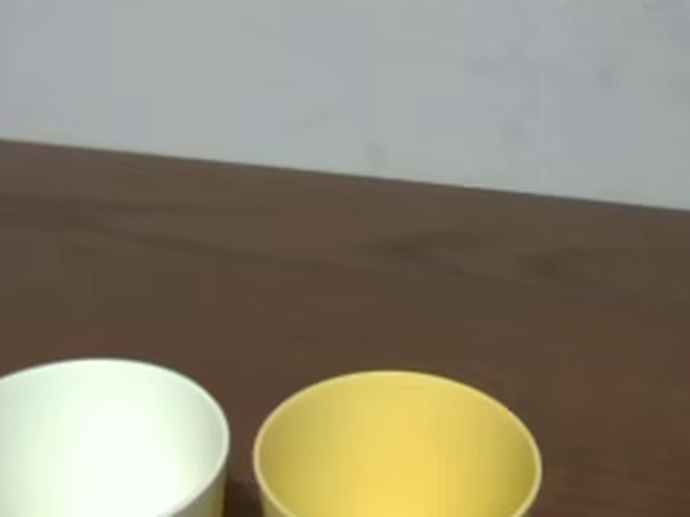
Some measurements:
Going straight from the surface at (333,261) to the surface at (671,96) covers 0.23 m.
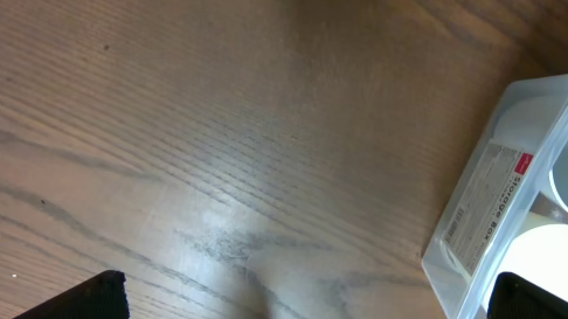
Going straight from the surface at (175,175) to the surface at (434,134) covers 0.20 m.
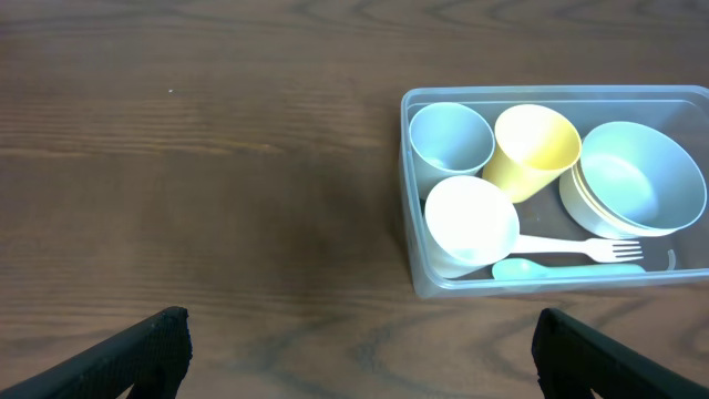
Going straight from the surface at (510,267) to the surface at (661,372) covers 0.31 m.
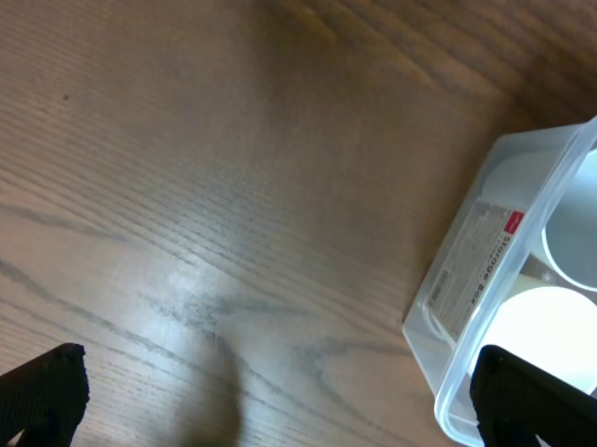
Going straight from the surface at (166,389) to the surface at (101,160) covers 0.18 m.
